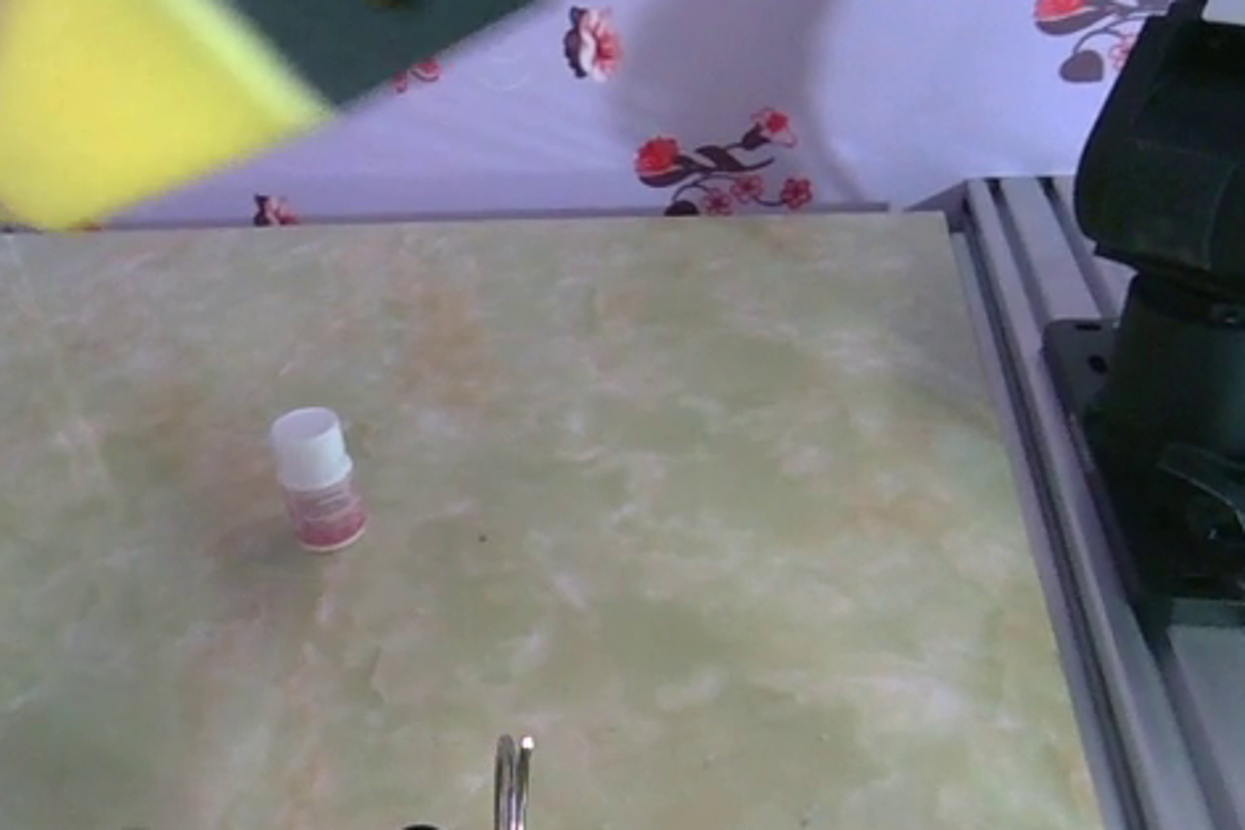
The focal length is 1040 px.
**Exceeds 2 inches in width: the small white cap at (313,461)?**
no

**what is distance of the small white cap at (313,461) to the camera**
15.2 inches

